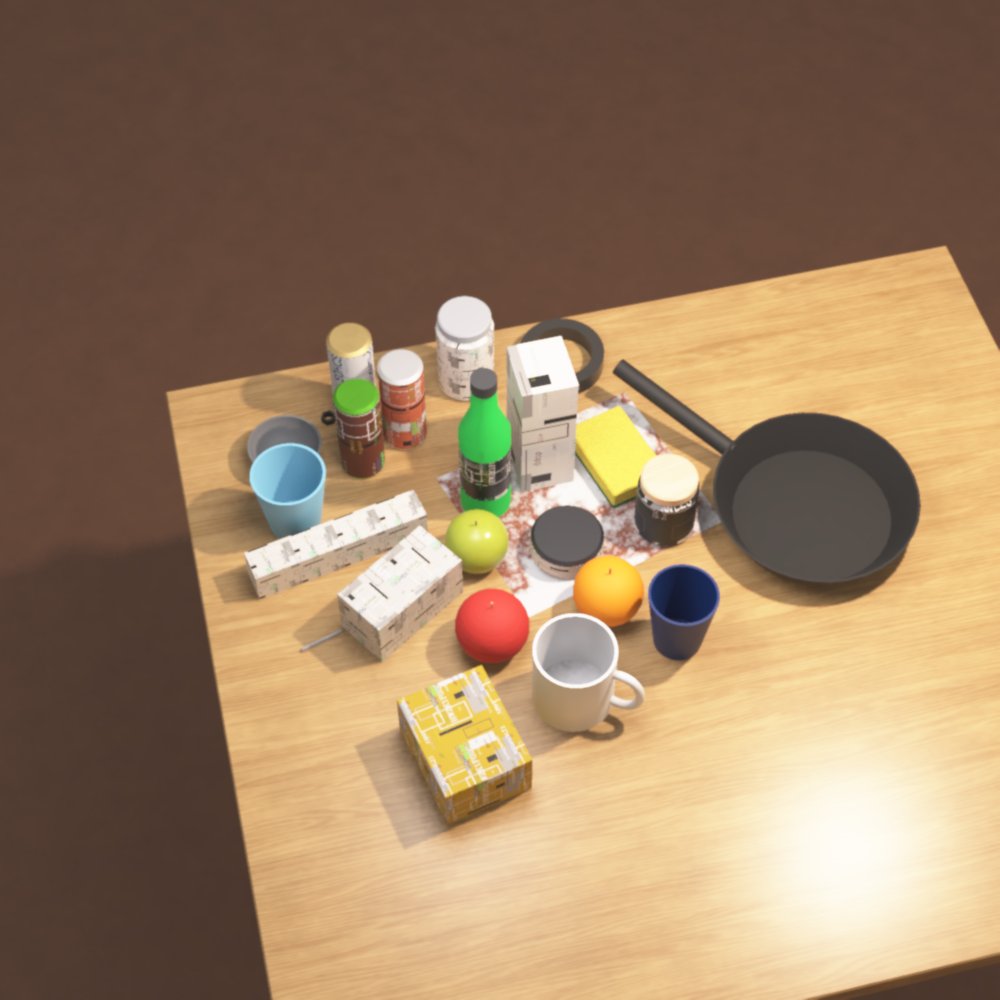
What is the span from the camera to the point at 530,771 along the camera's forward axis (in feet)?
6.350

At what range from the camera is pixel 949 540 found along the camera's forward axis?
2.149m

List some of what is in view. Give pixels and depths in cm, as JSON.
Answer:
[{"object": "can", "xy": [565, 540], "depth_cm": 210.8}, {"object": "jar", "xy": [666, 500], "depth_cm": 206.7}]

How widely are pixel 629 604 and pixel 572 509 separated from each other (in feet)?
0.505

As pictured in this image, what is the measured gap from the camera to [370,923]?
74.22 inches

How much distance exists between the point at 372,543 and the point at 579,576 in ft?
0.808

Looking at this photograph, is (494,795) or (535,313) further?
(535,313)

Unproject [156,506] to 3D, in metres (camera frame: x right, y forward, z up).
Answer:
(-0.599, 3.207, -0.011)

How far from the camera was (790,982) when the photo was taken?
1848 millimetres

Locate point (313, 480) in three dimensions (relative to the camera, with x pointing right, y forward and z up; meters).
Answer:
(-0.217, 2.140, 0.023)

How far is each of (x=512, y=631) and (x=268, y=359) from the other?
1509mm

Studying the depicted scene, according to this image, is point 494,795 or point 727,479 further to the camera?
point 727,479

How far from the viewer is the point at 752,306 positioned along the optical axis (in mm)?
2353

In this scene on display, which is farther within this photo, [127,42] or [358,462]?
[127,42]

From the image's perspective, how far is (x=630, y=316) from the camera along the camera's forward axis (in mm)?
2344

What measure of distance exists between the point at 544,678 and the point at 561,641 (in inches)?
3.39

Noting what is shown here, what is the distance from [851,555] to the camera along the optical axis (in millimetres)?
2133

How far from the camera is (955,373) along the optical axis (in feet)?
7.513
